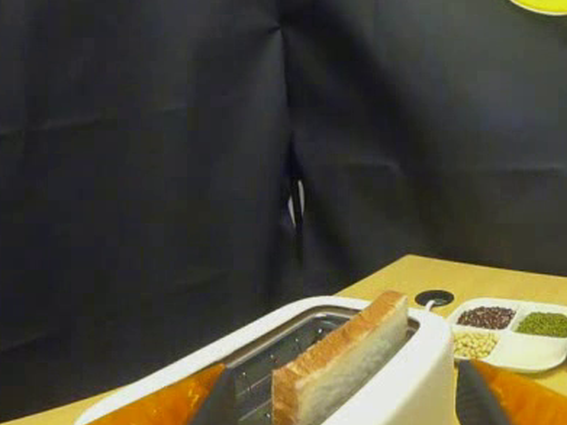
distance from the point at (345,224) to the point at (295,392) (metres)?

I'd say 0.833 metres.

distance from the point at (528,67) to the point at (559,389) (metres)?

I'd say 0.574 metres.

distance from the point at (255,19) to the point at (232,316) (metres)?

I'd say 0.729 metres.

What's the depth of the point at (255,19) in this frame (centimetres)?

I'd say 95.5 centimetres.

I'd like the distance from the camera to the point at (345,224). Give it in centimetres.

Depth: 100.1 centimetres.

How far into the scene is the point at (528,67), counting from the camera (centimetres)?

66.9 centimetres from the camera.

